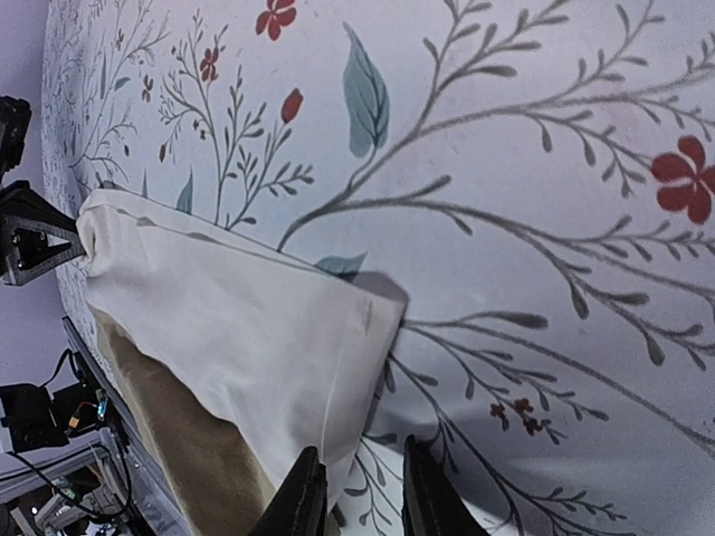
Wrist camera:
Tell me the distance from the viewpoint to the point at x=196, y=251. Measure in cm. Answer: 13.4
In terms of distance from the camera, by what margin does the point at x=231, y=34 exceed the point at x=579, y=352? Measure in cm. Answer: 3.8
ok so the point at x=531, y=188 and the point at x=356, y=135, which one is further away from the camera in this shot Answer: point at x=356, y=135
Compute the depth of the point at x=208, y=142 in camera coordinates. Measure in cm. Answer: 11.9
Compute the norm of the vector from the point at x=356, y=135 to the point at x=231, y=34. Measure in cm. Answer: 6.2
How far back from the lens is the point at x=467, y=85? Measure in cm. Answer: 6.5
